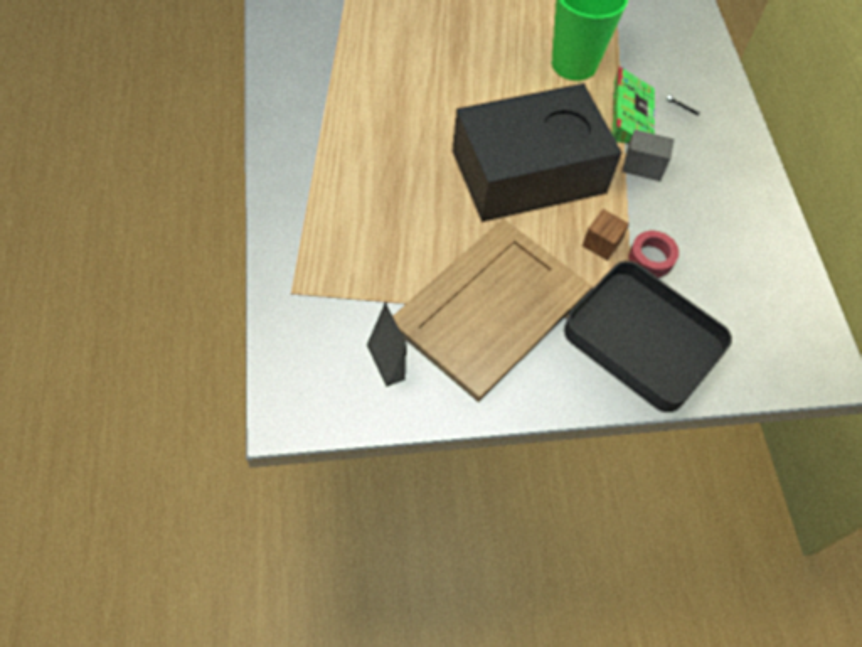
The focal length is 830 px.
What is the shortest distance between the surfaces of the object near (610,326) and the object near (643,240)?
0.8 cm

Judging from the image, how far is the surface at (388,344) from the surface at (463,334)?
8.5 cm

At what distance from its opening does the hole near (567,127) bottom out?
0.7 cm

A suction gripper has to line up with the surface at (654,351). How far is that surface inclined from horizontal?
0 deg

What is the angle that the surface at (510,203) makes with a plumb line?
0 deg

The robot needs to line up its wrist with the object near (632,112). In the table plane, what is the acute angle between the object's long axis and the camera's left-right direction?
83 deg

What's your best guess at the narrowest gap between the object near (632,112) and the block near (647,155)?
1.4 cm

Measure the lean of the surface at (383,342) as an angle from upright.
16 deg

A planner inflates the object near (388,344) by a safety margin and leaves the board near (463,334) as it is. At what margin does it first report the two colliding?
1.0 cm

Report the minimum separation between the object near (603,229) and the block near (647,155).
8.6 cm

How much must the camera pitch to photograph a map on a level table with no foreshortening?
30 deg

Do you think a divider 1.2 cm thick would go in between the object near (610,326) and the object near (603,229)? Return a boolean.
true

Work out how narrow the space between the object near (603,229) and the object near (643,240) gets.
1.2 cm

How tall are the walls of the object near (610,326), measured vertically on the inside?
2.3 cm

